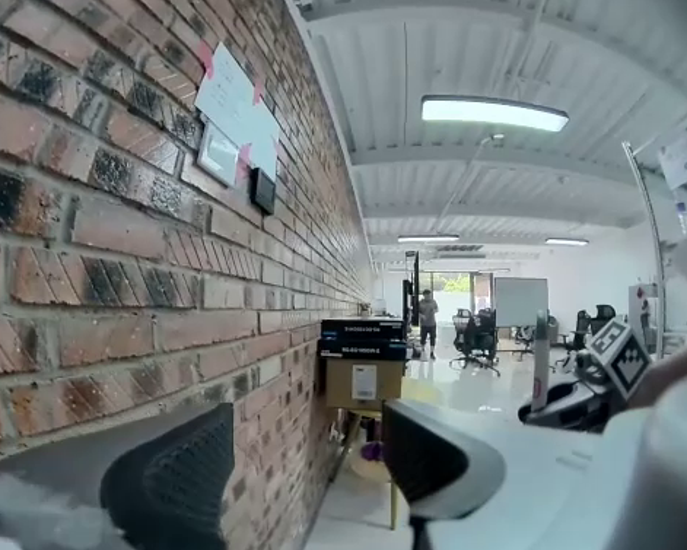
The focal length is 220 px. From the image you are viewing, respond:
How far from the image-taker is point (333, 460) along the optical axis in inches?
44.67

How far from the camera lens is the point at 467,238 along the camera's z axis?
4223 millimetres

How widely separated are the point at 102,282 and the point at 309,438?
90.7cm

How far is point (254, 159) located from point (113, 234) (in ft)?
1.177

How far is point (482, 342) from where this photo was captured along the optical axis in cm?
359.7

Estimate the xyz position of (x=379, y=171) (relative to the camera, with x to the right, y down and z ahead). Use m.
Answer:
(0.477, -1.293, 2.679)

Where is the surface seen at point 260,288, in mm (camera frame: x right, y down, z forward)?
(-183, 28, 464)

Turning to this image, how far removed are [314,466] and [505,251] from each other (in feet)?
16.610

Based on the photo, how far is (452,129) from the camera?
6.265ft

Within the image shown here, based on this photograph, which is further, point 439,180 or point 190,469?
point 439,180

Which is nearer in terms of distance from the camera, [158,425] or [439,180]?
[158,425]

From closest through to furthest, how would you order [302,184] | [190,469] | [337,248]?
[190,469], [302,184], [337,248]

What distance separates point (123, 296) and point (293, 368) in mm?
549

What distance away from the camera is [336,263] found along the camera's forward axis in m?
1.319

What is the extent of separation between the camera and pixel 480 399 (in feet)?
8.143

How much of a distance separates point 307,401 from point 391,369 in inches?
14.05

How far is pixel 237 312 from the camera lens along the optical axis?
376 mm

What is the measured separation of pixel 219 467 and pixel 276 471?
0.613 m

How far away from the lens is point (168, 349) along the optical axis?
0.719 ft

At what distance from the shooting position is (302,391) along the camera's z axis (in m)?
0.697

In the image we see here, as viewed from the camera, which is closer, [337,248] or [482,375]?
[337,248]

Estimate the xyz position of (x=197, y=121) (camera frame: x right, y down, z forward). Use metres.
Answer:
(-0.221, -0.253, 0.269)

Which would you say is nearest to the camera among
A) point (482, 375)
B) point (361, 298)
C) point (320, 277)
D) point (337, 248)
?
point (320, 277)
